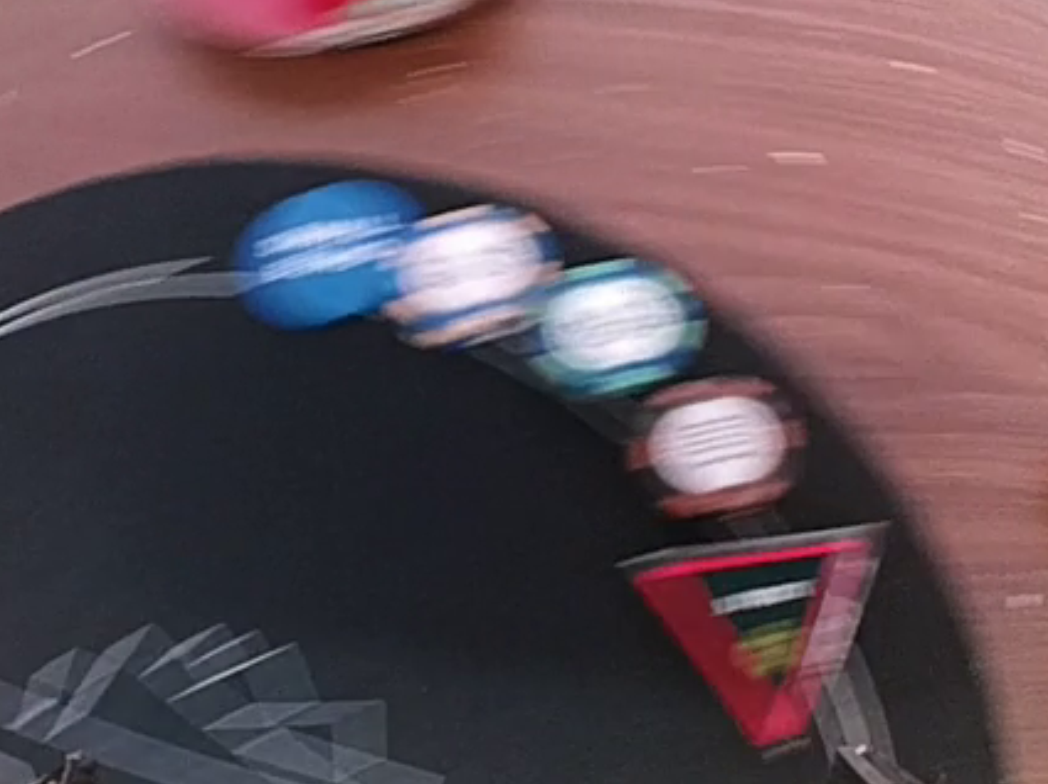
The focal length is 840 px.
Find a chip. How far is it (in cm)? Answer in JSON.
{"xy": [620, 329], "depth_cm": 23.6}
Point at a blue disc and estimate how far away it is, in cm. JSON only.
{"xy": [311, 257], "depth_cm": 25.8}
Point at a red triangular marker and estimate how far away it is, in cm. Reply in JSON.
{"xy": [760, 612], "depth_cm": 21.5}
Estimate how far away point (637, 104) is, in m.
0.29
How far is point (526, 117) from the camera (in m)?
0.29
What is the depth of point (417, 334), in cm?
25.1
